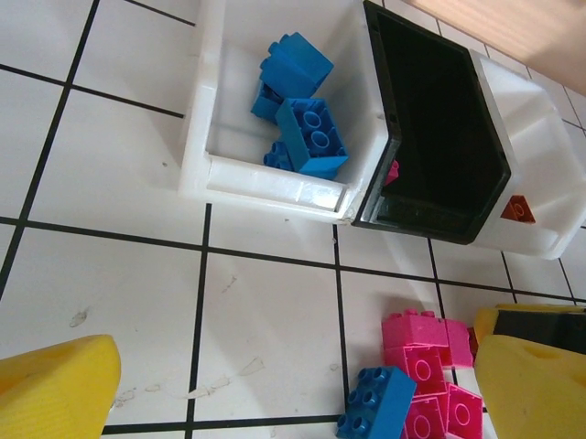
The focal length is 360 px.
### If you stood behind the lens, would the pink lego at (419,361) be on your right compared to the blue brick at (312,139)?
yes

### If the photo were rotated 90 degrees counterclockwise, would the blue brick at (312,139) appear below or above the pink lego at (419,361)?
below

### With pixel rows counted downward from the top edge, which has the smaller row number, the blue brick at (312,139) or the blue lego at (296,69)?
the blue lego

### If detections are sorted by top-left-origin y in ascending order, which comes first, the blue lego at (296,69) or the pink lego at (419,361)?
the blue lego

